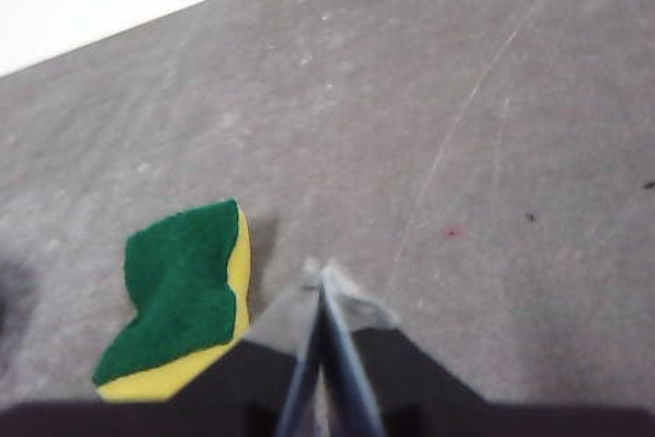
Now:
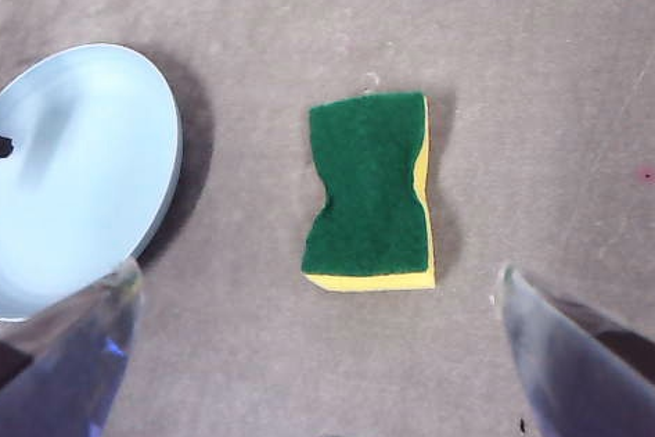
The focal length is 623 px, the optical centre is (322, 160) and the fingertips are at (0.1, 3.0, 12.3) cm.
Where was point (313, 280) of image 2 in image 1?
[109, 398]
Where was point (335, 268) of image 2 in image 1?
[130, 365]
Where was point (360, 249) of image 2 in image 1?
[159, 336]
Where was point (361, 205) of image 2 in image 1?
[166, 299]
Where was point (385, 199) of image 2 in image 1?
[192, 285]
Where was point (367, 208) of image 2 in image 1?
[172, 297]
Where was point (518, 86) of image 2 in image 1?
[332, 200]
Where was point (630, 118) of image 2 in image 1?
[430, 197]
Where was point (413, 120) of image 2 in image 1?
[225, 220]
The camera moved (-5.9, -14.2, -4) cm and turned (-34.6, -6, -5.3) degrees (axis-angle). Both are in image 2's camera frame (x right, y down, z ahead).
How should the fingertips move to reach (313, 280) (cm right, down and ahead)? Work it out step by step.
Match in image 1: (109, 398)
Lens distortion: small
Corrected for the turn = (109, 398) rotated by (34.6, 6, 5.3) degrees = (184, -9)
Disparity in y = -9 - 280 = -289 px
Pixels from centre = -9 - 160 = -169 px
Depth = (focal length · move down - pixels from centre · move ahead) / disparity = (623 · (-14.2) - (-169) · (-4)) / (-289) = (-8846.6 - 676) / (-289) = -9522.6 / (-289) = 33.0 cm
Right of the camera = (x - centre x) · depth / focal length = (313 - 322) · 33.0 / 623 = -0.5 cm
Down from the camera = (y - centre y) · depth / focal length = (280 - 160) · 33.0 / 623 = 6.4 cm
Offset = (right, down, depth) - fingertips = (-0.5, 6.4, 33.0) - (0.1, 3.0, 12.3) = (-0.6, 3.4, 20.7) cm
Between the fingers? no
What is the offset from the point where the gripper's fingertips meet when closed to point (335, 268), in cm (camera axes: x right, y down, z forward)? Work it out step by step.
Match in image 1: (130, 365)
Lens distortion: small
Corrected for the turn = (130, 365) rotated by (34.6, 6, 5.3) degrees = (202, -39)
Disparity in y = -39 - 268 = -307 px
Pixels from centre = -39 - 160 = -199 px
Depth = (focal length · move down - pixels from centre · move ahead) / disparity = (623 · (-14.2) - (-199) · (-4)) / (-307) = (-8846.6 - 796) / (-307) = -9642.6 / (-307) = 31.4 cm
Right of the camera = (x - centre x) · depth / focal length = (335 - 322) · 31.4 / 623 = 0.7 cm
Down from the camera = (y - centre y) · depth / focal length = (268 - 160) · 31.4 / 623 = 5.4 cm
Offset = (right, down, depth) - fingertips = (0.7, 5.4, 31.4) - (0.1, 3.0, 12.3) = (0.6, 2.4, 19.1) cm
Between the fingers? no
